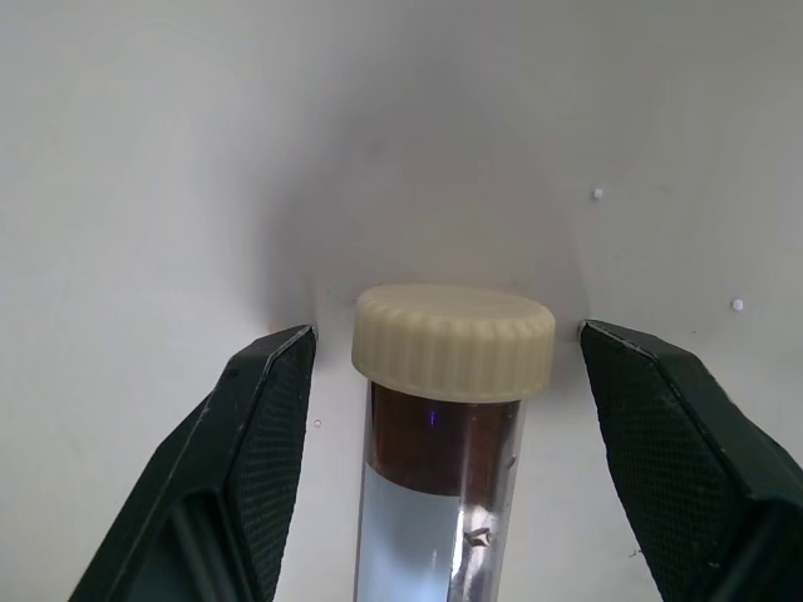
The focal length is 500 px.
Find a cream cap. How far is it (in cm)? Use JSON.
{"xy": [452, 343], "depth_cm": 7.4}
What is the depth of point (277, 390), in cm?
7.5
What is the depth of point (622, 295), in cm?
9.6
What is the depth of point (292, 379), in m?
0.082
